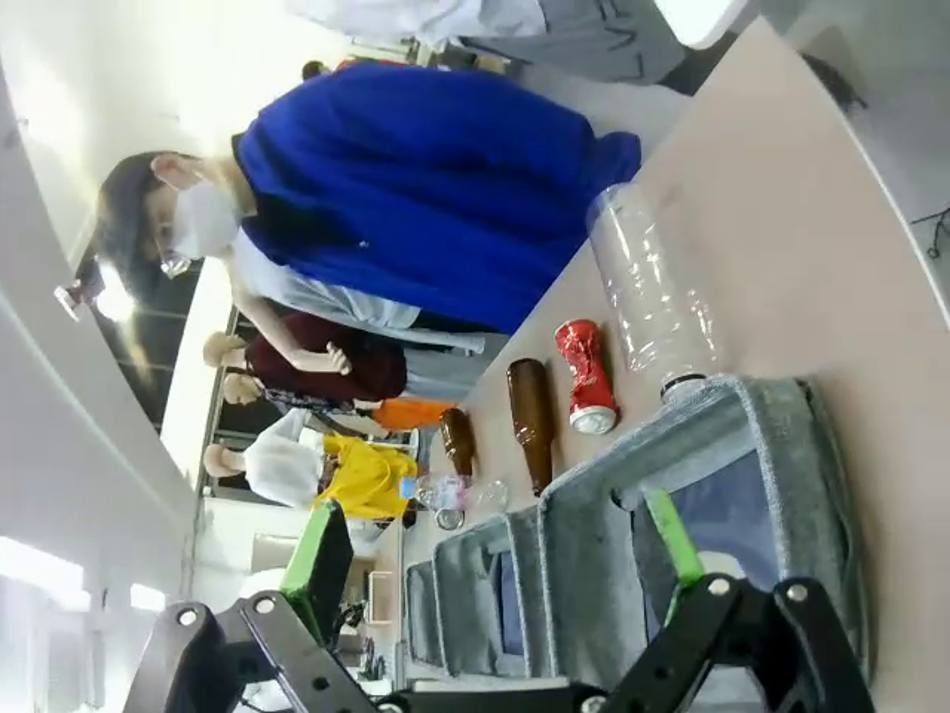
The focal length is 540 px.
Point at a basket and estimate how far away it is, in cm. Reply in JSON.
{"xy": [760, 447], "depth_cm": 26.9}
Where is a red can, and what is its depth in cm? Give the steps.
Pixel: (587, 376)
Edge pixels: (578, 319), (597, 433)
Size in pixels = sqrt((597 - 578)^2 + (433 - 319)^2) = 116 px
Actual size: about 13.0 cm
Depth = focal length * actual size / size in pixels = 540 * 13.0 / 116 = 60.5 cm
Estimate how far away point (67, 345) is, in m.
3.04
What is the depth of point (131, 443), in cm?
380.7
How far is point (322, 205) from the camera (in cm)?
76.7
